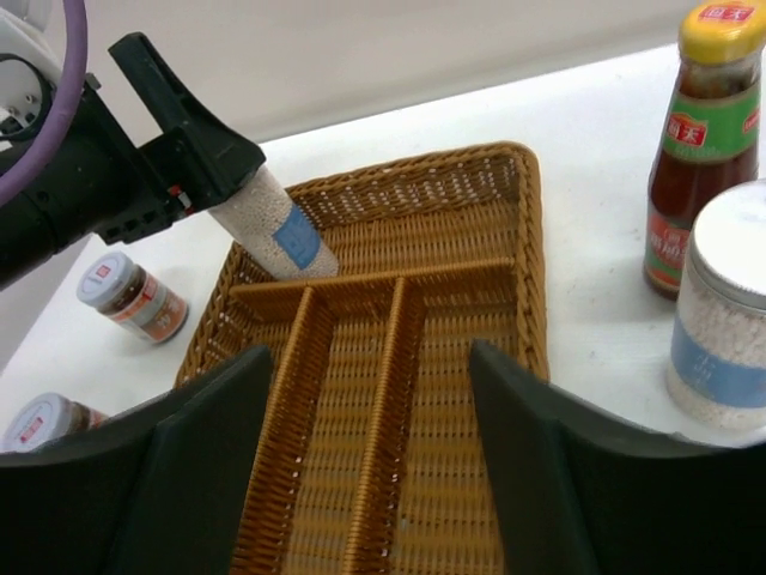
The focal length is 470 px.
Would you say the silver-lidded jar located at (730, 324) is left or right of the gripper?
Right.
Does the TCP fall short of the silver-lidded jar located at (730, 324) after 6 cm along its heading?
No.
